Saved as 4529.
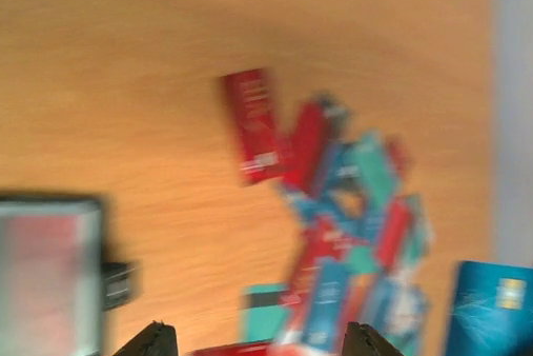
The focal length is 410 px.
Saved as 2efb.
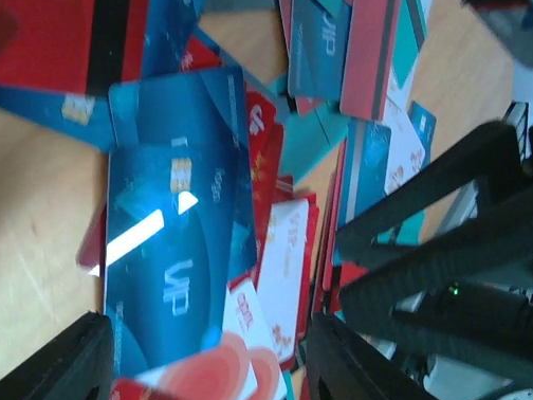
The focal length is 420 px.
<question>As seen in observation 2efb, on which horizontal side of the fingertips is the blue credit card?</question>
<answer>left</answer>
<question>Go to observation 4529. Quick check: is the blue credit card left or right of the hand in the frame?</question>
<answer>right</answer>
